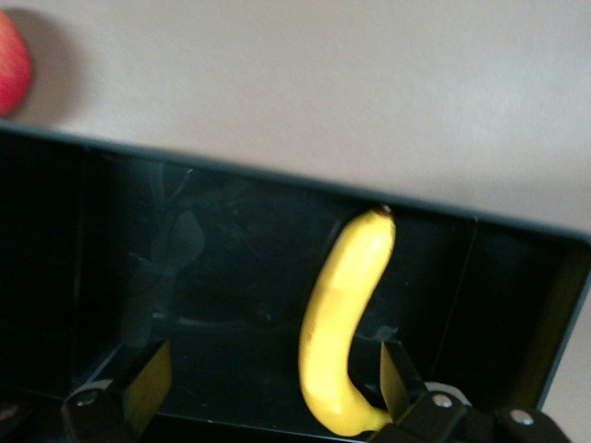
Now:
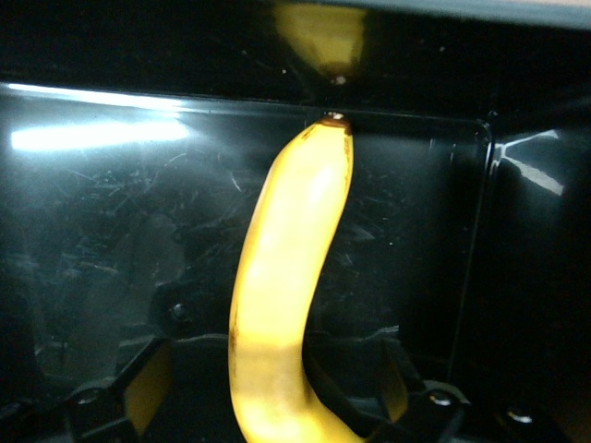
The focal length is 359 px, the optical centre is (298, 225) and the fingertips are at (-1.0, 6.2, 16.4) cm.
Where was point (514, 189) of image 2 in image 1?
[487, 264]
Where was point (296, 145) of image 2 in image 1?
[363, 227]
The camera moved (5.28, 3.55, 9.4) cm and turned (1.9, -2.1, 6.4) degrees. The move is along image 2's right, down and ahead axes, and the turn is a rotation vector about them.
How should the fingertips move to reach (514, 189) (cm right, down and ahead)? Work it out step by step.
Same point in image 1: (487, 264)
Lens distortion: small
Without the rotation = (487, 264) rotated by (-1.9, 2.1, -6.4) degrees = (509, 254)
Disparity in y = 254 - 189 = 65 px
Pixels from centre = 254 - 225 = 29 px
Depth = (focal length · move down - pixels from centre · move ahead) / disparity = (359 · 3.55 - 29 · 9.4) / 65 = (1274.45 - 272.6) / 65 = 1001.85 / 65 = 15.4 cm
Right of the camera = (x - centre x) · depth / focal length = (514 - 298) · 15.4 / 359 = 9.3 cm
Down from the camera = (y - centre y) · depth / focal length = (189 - 225) · 15.4 / 359 = -1.5 cm
Offset = (right, down, depth) - fingertips = (9.3, -1.5, 15.4) - (-1.0, 6.2, 16.4) = (10.3, -7.7, -1.0) cm
Would closing now pinch that exact spot? no
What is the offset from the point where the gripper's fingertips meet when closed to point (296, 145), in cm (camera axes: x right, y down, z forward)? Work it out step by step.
Same point in image 1: (363, 227)
Lens distortion: small
Without the rotation = (363, 227) rotated by (-1.9, 2.1, -6.4) degrees = (377, 231)
Disparity in y = 231 - 145 = 86 px
Pixels from centre = 231 - 225 = 6 px
Depth = (focal length · move down - pixels from centre · move ahead) / disparity = (359 · 3.55 - 6 · 9.4) / 86 = (1274.45 - 56.4) / 86 = 1218.05 / 86 = 14.2 cm
Right of the camera = (x - centre x) · depth / focal length = (296 - 298) · 14.2 / 359 = -0.1 cm
Down from the camera = (y - centre y) · depth / focal length = (145 - 225) · 14.2 / 359 = -3.2 cm
Offset = (right, down, depth) - fingertips = (-0.1, -3.2, 14.2) - (-1.0, 6.2, 16.4) = (0.9, -9.4, -2.2) cm
Would closing now pinch that exact spot? no
